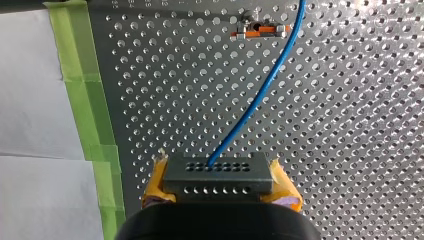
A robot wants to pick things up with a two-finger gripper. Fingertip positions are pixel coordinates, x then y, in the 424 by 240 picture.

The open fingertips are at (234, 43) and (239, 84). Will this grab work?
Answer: No

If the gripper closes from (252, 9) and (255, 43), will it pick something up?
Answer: Yes

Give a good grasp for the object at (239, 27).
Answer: [[254, 5], [255, 47]]

